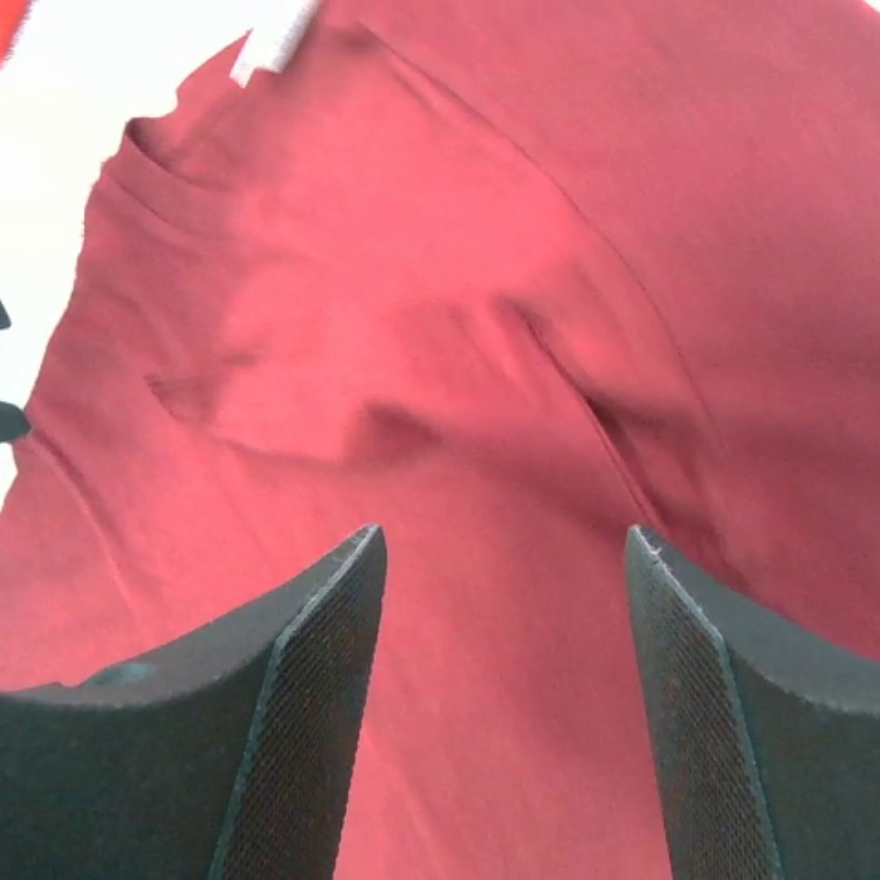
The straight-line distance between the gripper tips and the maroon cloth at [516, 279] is 10.0 cm.
